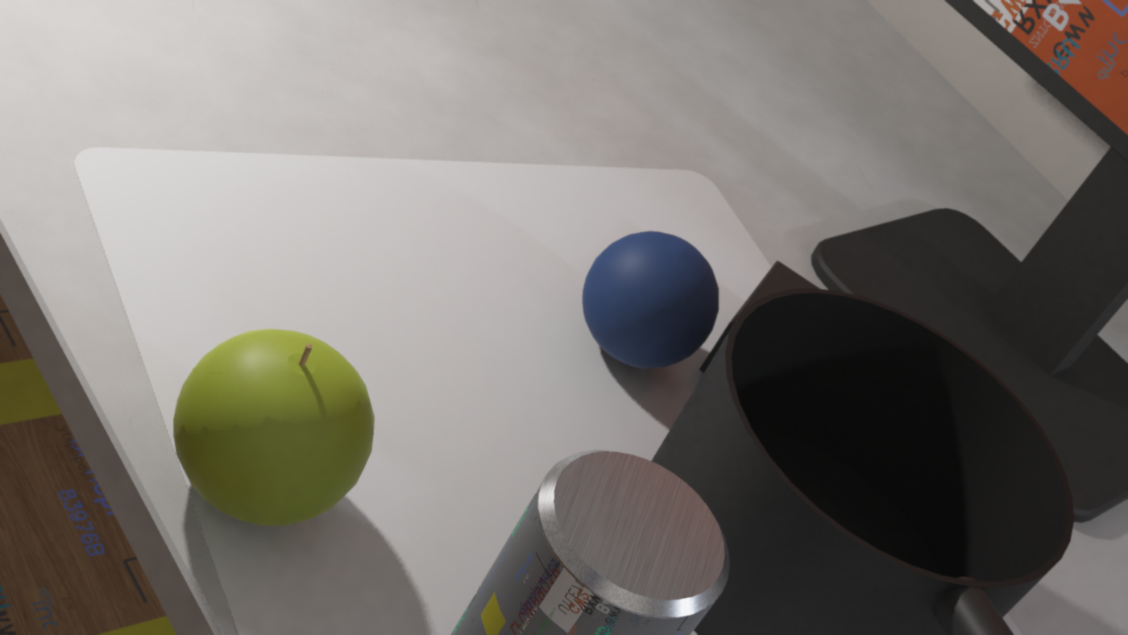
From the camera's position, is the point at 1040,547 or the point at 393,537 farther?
the point at 1040,547

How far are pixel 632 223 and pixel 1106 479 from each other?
11.67 inches

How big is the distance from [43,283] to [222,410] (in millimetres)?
142

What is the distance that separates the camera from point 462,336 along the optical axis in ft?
2.561

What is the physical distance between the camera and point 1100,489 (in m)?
0.887

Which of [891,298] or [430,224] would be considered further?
[891,298]

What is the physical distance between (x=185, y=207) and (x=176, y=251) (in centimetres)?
3.3

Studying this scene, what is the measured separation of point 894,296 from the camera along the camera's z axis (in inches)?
37.22

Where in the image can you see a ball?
(650, 300)

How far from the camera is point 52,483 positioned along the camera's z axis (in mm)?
1485

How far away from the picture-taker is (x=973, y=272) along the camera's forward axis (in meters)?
1.002

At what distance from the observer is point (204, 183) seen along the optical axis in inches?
30.91

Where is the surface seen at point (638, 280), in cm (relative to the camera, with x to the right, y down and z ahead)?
(3.5, -1.8, 77.2)

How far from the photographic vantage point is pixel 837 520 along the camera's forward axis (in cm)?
78.7

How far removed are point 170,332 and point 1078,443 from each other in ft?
1.660

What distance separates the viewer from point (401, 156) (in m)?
0.867

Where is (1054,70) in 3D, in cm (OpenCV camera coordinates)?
(27.0, -13.6, 90.0)

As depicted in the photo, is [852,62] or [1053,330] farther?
[852,62]
